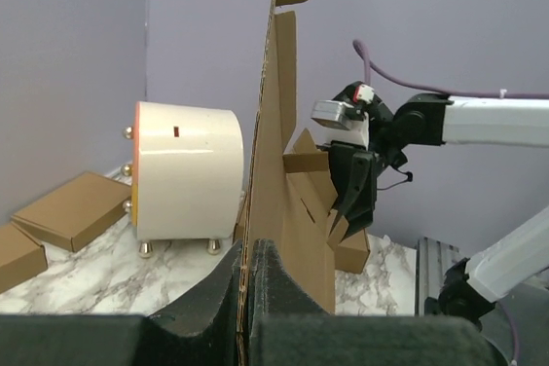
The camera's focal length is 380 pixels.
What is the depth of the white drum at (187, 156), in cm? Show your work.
Actual size ~ 22.7 cm
Opposite edges: (186, 238), (188, 107)
Size in pixels = sqrt((188 - 186)**2 + (238 - 107)**2) = 131 px
Distance = focal length * actual size / size in pixels = 380 * 22.7 / 131 = 65.8 cm
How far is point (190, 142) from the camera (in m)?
0.598
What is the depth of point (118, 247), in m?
0.703
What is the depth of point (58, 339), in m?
0.032
